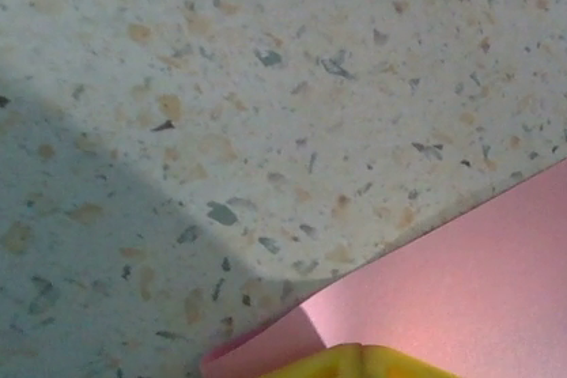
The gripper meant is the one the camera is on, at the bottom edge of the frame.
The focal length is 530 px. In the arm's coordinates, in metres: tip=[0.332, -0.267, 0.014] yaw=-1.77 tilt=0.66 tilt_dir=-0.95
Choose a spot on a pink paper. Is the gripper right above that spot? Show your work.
Pink paper: pixel (518, 298)
Spot straight below the gripper: (353, 370)
Error right in the picture ~ 0.039 m
Error up in the picture ~ 0.010 m
Picture right, in the arm's axes = (cos(yaw), sin(yaw)) = (cos(-1.77), sin(-1.77)) = (-0.198, -0.980)
Picture up, in the arm's axes = (-sin(yaw), cos(yaw)) = (0.980, -0.198)
Move = error right * picture right + error up * picture up = 0.039 * (-0.198, -0.980) + 0.010 * (0.980, -0.198) = (0.002, -0.040) m
Goal = tip + move = (0.332, -0.267) + (0.002, -0.040) = (0.334, -0.307) m
Distance to move = sqrt(0.002**2 + (-0.040)**2) = 0.040 m
Lined up (within 0.02 m)? 0.040 >= 0.02, so no
